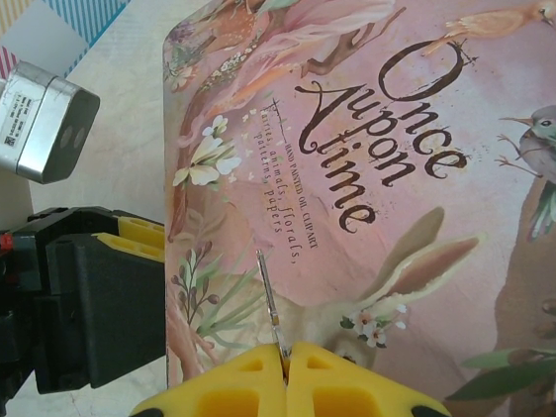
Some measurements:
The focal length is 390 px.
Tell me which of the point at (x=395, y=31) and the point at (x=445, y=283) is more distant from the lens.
point at (x=395, y=31)
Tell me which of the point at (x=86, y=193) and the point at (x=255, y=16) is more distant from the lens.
point at (x=86, y=193)
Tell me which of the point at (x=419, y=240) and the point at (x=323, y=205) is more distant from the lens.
point at (x=323, y=205)
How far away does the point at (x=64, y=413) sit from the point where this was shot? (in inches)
9.8
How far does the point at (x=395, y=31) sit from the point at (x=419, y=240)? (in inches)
3.3
